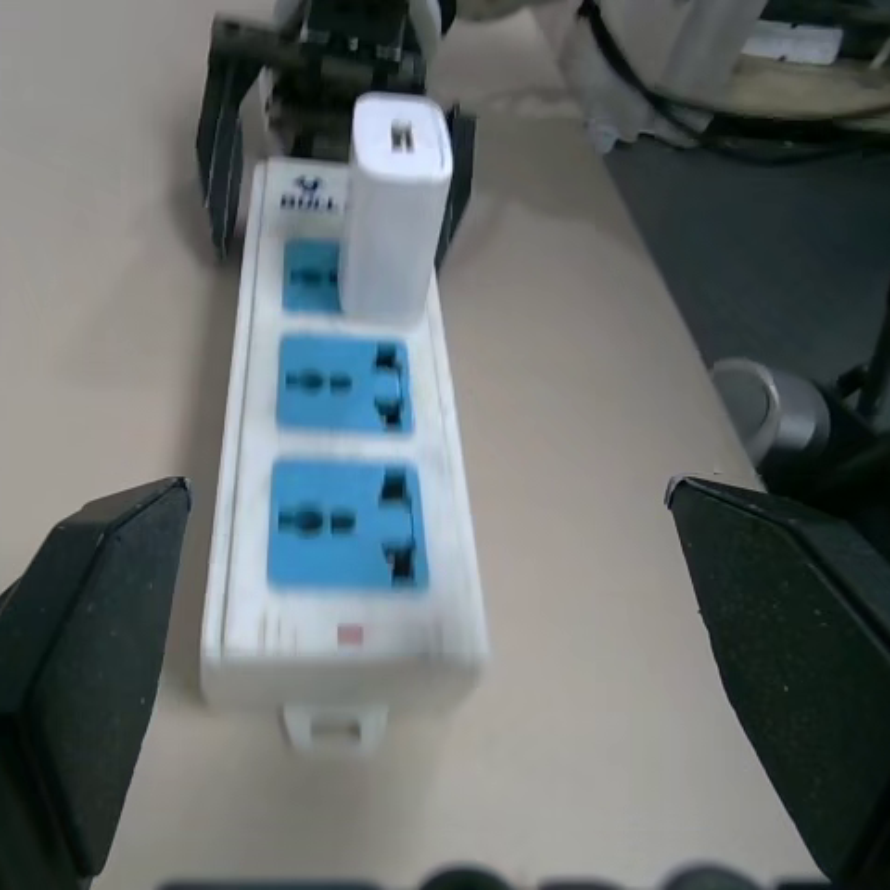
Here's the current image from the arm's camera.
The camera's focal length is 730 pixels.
Q1. I want to know how far the strip is from the camera.
A1. 15.4cm

Q2. Can I get the width of the charger?
A2. 2.3cm

Q3. Please, the length of the charger?
A3. 5.5cm

Q4. How far does the charger sit from the strip?
A4. 7.7cm

